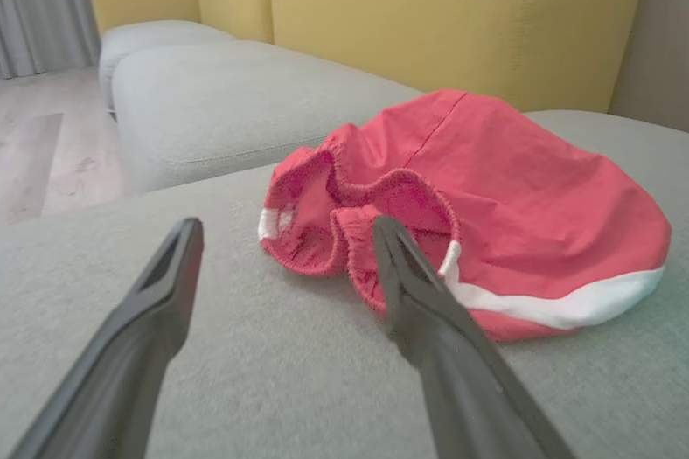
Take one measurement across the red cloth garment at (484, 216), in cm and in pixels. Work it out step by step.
Real size ≈ 22.8 cm
Edges: (275, 169), (664, 257)
Apparent size = √((664 - 275)² + (257 - 169)²) = 399 px
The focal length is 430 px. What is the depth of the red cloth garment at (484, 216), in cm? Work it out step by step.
Distance from the camera = focal length × real size / apparent size = 430 × 22.8 / 399 = 24.6 cm
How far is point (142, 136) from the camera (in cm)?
71.3
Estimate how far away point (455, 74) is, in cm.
81.5
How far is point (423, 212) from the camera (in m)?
0.260
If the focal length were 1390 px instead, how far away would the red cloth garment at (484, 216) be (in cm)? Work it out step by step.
Distance from the camera = focal length × real size / apparent size = 1390 × 22.8 / 399 = 79.4 cm
